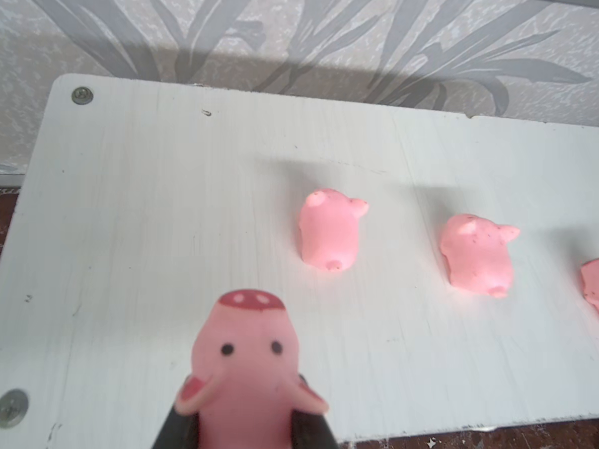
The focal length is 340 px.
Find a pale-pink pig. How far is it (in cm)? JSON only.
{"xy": [332, 212], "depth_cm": 17.9}
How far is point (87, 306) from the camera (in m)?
0.16
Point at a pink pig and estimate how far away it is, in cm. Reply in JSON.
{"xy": [473, 248], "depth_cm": 18.9}
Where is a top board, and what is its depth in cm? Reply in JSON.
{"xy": [171, 176], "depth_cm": 20.0}
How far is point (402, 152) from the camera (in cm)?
24.4
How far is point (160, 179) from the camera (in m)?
0.20
